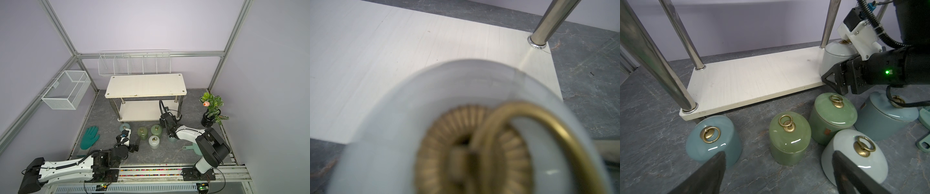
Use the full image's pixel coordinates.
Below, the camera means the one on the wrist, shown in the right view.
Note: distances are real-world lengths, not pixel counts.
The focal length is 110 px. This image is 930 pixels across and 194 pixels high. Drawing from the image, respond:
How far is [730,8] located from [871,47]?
54.3cm

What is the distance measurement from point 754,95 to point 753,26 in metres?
0.433

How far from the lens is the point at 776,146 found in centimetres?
17.7

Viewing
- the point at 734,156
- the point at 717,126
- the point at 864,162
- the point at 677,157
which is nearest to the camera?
the point at 864,162

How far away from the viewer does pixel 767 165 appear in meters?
0.223

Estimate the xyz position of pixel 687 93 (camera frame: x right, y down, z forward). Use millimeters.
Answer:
(-180, -5, 220)

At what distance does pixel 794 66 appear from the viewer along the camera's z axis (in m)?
0.354

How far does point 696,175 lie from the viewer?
7.1 cm

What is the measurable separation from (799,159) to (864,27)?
10.17 inches

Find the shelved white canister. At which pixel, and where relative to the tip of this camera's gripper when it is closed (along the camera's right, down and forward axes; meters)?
(836,57), offset (0.135, -0.131, 0.148)

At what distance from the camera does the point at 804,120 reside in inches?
7.75

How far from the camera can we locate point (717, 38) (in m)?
0.530

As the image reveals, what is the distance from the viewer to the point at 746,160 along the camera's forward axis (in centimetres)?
22.8

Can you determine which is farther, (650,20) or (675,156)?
(650,20)

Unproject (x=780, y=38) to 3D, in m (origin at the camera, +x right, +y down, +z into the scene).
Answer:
(0.025, -0.305, 0.623)

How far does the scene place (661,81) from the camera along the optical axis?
0.180 meters

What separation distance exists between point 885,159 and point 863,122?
0.112 metres

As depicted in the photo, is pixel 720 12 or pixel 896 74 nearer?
pixel 896 74
